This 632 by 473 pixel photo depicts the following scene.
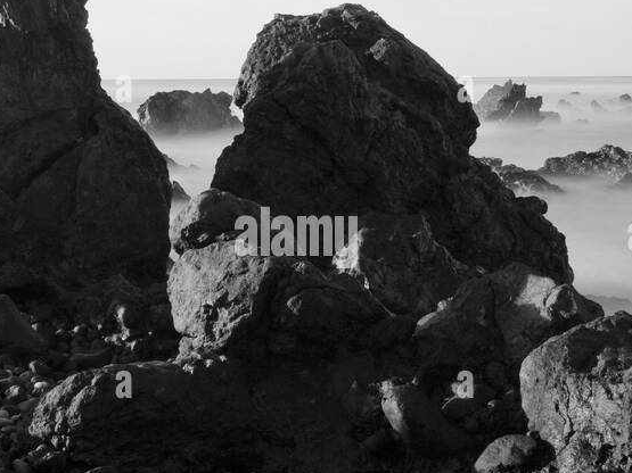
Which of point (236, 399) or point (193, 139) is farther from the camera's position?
point (193, 139)

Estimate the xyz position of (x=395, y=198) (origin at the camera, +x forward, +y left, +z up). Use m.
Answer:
(10.88, -0.83, 0.39)

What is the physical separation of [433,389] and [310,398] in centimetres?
86

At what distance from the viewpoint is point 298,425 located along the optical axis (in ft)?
23.5

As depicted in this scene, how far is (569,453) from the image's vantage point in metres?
5.94

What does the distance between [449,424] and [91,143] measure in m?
6.22

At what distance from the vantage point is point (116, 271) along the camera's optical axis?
1109cm

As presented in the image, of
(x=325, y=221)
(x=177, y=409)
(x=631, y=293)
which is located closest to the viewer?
(x=177, y=409)

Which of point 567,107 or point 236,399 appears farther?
point 567,107

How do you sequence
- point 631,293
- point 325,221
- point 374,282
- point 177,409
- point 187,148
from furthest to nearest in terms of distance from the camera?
1. point 187,148
2. point 631,293
3. point 325,221
4. point 374,282
5. point 177,409

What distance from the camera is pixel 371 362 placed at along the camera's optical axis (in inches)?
292

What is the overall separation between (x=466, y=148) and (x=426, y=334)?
185 inches

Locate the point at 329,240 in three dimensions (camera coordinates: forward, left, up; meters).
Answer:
(10.40, -0.14, -0.04)

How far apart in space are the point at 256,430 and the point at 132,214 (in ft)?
15.6

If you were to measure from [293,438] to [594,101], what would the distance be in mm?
55740

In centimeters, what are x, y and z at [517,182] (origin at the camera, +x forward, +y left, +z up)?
(2267, -436, 116)

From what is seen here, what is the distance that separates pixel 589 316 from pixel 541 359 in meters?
1.19

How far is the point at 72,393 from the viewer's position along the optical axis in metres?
7.07

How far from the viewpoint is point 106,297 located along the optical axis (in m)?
10.3

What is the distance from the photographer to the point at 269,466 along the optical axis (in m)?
6.99

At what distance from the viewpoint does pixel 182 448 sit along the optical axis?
6999 millimetres

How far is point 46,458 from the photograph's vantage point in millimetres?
6831

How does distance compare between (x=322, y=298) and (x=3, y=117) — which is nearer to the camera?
(x=322, y=298)
